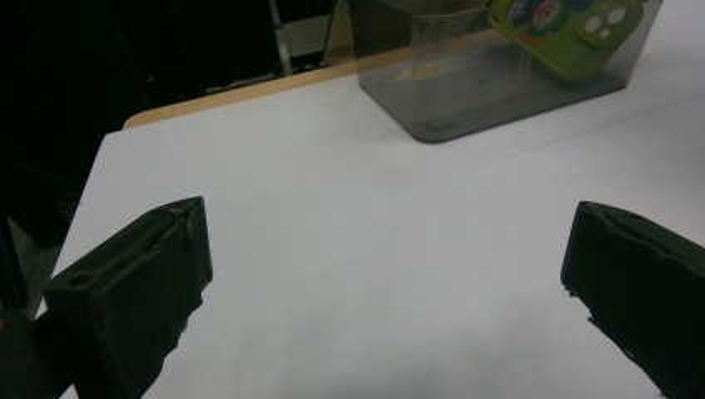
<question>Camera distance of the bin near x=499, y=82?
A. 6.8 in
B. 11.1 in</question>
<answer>B. 11.1 in</answer>
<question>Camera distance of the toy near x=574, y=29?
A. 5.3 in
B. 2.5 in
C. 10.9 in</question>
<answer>C. 10.9 in</answer>
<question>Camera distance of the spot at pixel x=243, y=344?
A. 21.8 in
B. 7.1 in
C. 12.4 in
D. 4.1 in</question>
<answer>B. 7.1 in</answer>
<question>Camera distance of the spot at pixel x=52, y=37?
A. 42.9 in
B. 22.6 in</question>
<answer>A. 42.9 in</answer>
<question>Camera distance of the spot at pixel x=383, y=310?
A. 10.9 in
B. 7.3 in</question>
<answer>B. 7.3 in</answer>
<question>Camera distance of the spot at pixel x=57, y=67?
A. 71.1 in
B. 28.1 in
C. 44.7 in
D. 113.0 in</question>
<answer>C. 44.7 in</answer>
